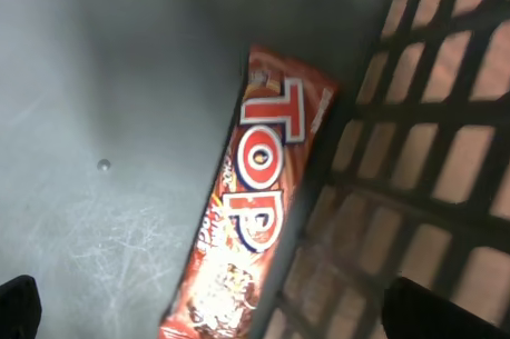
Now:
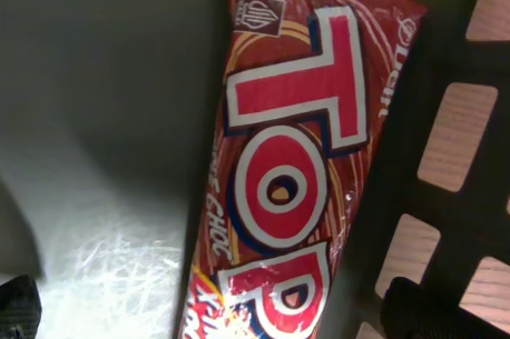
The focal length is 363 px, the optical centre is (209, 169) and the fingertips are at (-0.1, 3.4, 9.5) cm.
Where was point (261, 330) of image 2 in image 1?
[241, 236]
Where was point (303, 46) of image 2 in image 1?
[276, 93]
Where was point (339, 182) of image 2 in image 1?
[289, 160]
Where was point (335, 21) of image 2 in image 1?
[293, 85]
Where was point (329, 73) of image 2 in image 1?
[287, 106]
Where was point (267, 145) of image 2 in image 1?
[255, 133]
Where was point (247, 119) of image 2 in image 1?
[248, 120]
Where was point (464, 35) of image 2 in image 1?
[359, 101]
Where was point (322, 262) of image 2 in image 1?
[278, 203]
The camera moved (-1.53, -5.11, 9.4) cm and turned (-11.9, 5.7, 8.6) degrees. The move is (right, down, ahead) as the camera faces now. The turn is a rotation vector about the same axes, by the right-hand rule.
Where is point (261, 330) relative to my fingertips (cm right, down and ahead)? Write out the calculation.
Same point in image 1: (241, 236)
Lens distortion: small
Without the rotation = (241, 236) rotated by (11.9, -5.7, -8.6) degrees = (208, 157)
Shift in y = 157 − 330 = -173 px
Pixels from centre = 157 − 169 = -12 px
Depth = (focal length × move down − pixels from centre × move ahead) / shift = (363 × (-5.11) − (-12) × 9.4) / (-173) = (-1854.93 − (-112.8)) / (-173) = -1742.13 / (-173) = 10.1 cm
Right of the camera = (x − centre x) × depth / focal length = (261 − 209) × 10.1 / 363 = 1.4 cm
Down from the camera = (y − centre y) × depth / focal length = (330 − 169) × 10.1 / 363 = 4.5 cm
From the fingertips = (right, down, depth) − fingertips = (1.4, 4.5, 10.1) − (-0.1, 3.4, 9.5) = (1.5, 1.1, 0.6) cm
Between the fingers? maybe
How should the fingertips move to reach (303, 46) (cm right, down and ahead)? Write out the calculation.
Same point in image 1: (276, 93)
Lens distortion: small
Without the rotation = (276, 93) rotated by (11.9, -5.7, -8.6) degrees = (224, 4)
Shift in x = 224 − 303 = -79 px
Pixels from centre = 224 − 209 = 15 px
Depth = (focal length × move right − pixels from centre × move ahead) / shift = (363 × (-1.53) − 15 × 9.4) / (-79) = (-555.39 − 141) / (-79) = -696.39 / (-79) = 8.8 cm
Right of the camera = (x − centre x) × depth / focal length = (303 − 209) × 8.8 / 363 = 2.3 cm
Down from the camera = (y − centre y) × depth / focal length = (46 − 169) × 8.8 / 363 = -3.0 cm
From the fingertips = (right, down, depth) − fingertips = (2.3, -3.0, 8.8) − (-0.1, 3.4, 9.5) = (2.4, -6.4, -0.7) cm
Between the fingers? no
